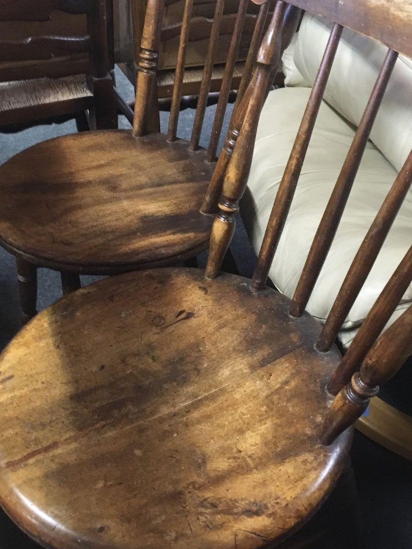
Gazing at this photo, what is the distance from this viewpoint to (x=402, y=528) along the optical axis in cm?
105

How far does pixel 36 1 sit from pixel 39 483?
0.92 metres

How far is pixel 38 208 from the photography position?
0.86m

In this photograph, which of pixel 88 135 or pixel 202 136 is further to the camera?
pixel 202 136

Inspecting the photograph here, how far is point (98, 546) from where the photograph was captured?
521 millimetres

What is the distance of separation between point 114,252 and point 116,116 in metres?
0.60

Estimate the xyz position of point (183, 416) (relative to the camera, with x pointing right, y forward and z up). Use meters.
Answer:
(-0.02, 0.63, -0.16)

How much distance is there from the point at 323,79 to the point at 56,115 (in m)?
0.77

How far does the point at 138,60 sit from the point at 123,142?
162 mm

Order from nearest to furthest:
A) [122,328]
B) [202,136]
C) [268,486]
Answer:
[268,486]
[122,328]
[202,136]

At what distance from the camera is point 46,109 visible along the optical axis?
1.18 meters

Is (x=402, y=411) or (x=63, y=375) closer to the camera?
(x=63, y=375)

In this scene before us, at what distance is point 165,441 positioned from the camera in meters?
0.61

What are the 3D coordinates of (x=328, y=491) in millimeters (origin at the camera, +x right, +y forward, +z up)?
(127, 590, -223)

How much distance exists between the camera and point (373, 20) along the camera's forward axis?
20.1 inches

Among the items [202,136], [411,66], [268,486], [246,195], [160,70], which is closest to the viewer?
[268,486]

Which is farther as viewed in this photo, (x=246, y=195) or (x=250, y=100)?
(x=246, y=195)

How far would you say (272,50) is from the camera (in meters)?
0.60

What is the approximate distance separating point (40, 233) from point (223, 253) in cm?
27

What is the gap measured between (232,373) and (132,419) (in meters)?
0.13

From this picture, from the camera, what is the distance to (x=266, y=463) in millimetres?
593

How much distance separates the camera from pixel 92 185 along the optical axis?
91 cm

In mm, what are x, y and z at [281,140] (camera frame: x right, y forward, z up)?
(154, 1132, 273)
